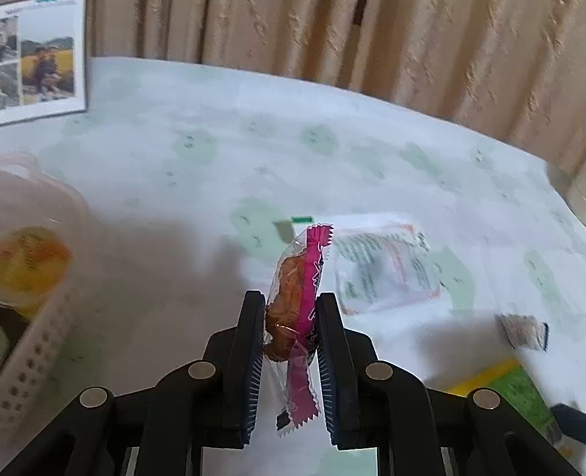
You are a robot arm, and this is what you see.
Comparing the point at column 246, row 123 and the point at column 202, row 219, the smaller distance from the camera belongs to the point at column 202, row 219.
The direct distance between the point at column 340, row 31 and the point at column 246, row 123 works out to 50.4 cm.
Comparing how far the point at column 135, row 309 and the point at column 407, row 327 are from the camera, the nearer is the point at column 135, row 309.
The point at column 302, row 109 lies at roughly 40.5 cm from the camera.
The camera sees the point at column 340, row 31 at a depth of 70.5 cm.
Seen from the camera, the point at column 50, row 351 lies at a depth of 12.1 cm.
